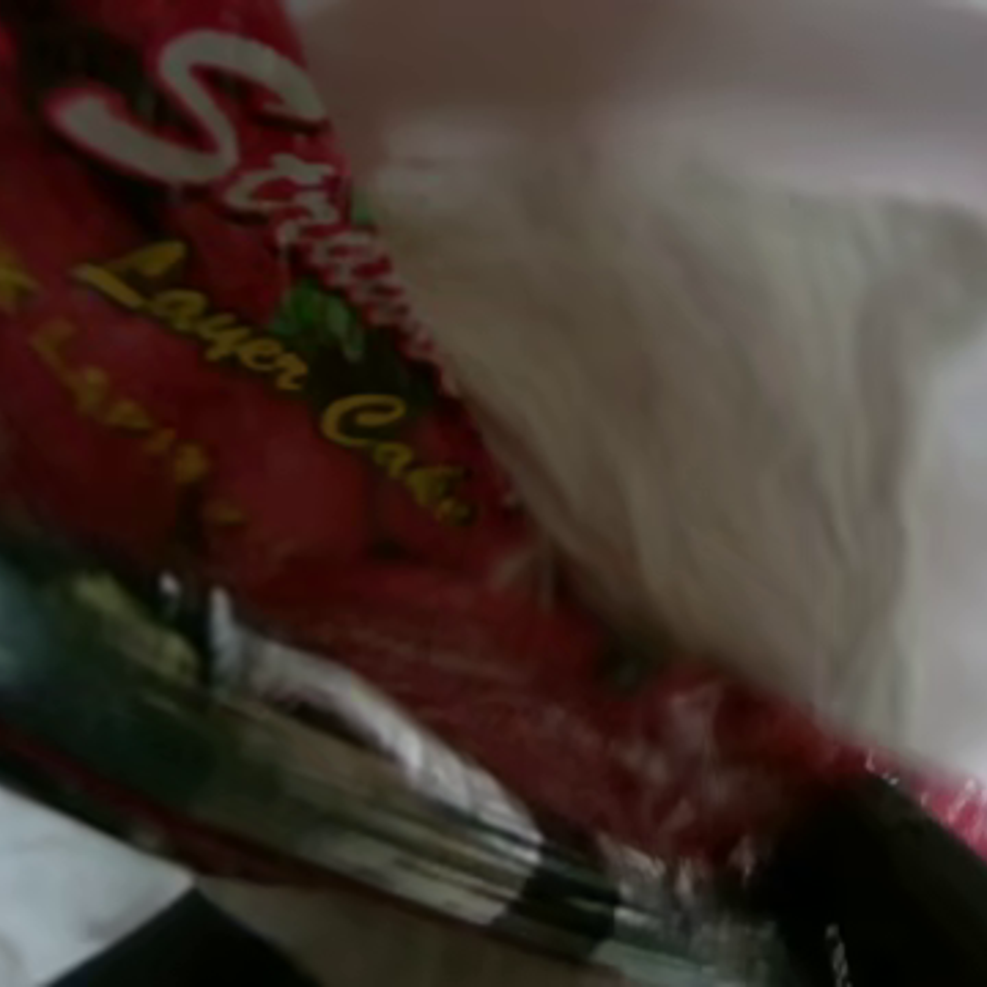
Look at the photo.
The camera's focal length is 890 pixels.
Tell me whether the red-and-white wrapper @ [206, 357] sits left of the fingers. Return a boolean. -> true
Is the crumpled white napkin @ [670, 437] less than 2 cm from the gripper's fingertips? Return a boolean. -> false
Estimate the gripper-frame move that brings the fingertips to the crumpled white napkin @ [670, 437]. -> right 0.6 cm / up 3.7 cm / forward 1.5 cm
